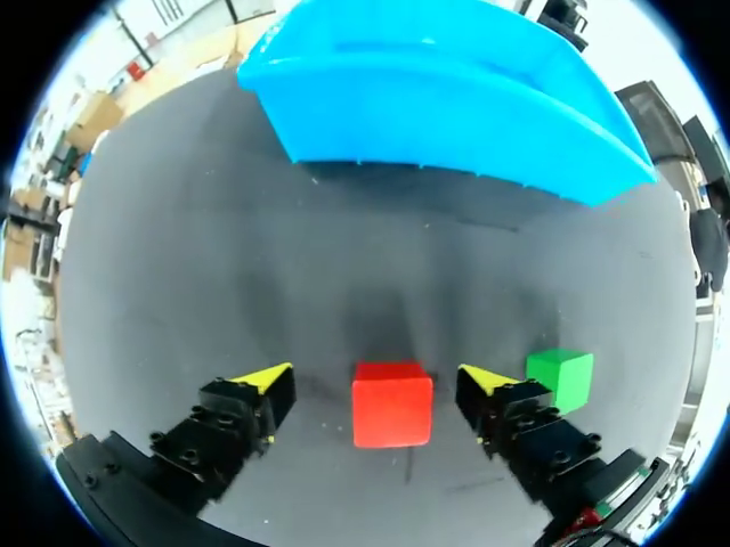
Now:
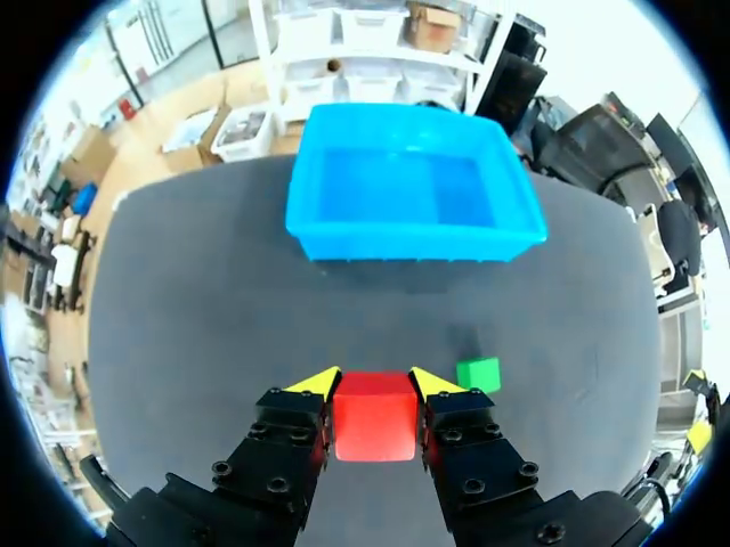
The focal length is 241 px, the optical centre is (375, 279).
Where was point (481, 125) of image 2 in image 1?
[547, 36]
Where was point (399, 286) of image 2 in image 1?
[446, 212]
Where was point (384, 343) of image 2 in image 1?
[416, 311]
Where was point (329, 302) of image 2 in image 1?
[320, 230]
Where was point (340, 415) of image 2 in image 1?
moved
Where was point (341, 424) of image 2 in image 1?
moved
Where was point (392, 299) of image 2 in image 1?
[434, 232]
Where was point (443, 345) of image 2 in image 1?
[510, 322]
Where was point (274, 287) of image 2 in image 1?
[236, 208]
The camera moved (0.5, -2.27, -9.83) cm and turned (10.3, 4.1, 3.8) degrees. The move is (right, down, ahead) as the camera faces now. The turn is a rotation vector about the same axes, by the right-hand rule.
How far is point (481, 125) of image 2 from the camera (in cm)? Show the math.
Same point in image 1: (547, 36)
Lens distortion: too large to triangulate
Estimated depth ≈ 22.7 cm
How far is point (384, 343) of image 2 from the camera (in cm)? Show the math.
Same point in image 1: (416, 311)
Lens distortion: small
Without the rotation = (416, 311) rotated by (-10.3, -4.1, -3.8) degrees = (403, 354)
Parallax in x = 403 − 384 = 19 px
Pixels from centre = 403 − 375 = 28 px
Depth = (focal length × move right − pixels from centre × move ahead) ÷ parallax = (241 × 0.5 − 28 × (-9.83)) ÷ 19 = (120.5 − (-275.24)) ÷ 19 = 395.74 ÷ 19 = 20.8 cm
